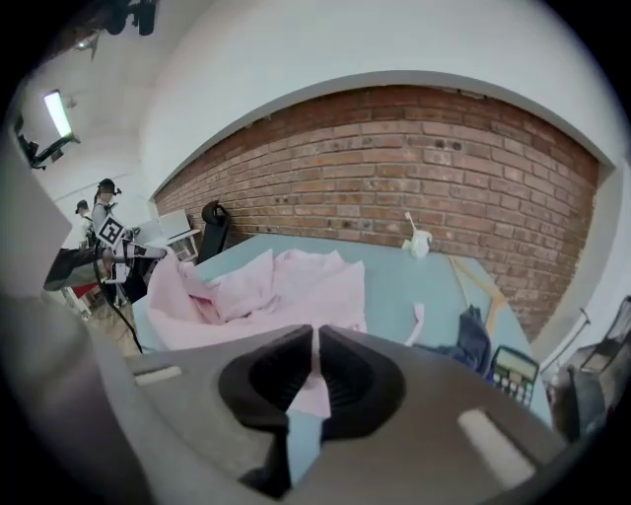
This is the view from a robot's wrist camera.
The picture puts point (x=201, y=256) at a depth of 1034 millimetres.
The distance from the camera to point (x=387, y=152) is 495 millimetres.
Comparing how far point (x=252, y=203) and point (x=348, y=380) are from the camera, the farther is point (x=252, y=203).
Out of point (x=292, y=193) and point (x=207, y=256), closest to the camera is point (x=292, y=193).
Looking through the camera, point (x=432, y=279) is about 403 millimetres away.
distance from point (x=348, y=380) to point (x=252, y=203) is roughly 1022 millimetres
